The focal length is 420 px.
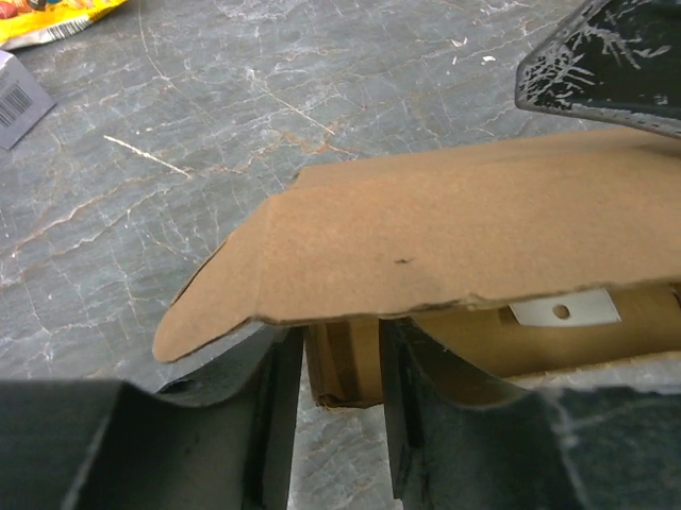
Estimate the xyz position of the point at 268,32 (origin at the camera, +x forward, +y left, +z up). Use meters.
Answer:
(0.298, 0.057, 0.161)

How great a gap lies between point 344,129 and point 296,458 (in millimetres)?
185

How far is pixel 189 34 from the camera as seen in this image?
0.982 ft

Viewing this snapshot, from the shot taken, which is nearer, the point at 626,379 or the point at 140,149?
the point at 626,379

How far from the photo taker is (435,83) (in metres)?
0.27

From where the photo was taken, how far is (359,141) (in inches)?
9.95

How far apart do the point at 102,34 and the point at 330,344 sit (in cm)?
28.7

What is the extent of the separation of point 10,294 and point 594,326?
29.4 centimetres

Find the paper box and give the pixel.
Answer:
(458, 223)

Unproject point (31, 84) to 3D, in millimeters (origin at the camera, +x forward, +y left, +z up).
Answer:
(254, 194, 106)

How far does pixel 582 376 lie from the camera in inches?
7.46

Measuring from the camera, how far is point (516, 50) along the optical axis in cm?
28.5

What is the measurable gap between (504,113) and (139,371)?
25.2 cm

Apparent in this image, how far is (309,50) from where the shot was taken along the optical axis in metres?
0.29

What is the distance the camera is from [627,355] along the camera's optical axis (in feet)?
0.63

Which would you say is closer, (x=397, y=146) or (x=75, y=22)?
(x=397, y=146)

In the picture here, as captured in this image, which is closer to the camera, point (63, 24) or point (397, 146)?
point (397, 146)

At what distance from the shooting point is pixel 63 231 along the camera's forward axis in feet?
0.76
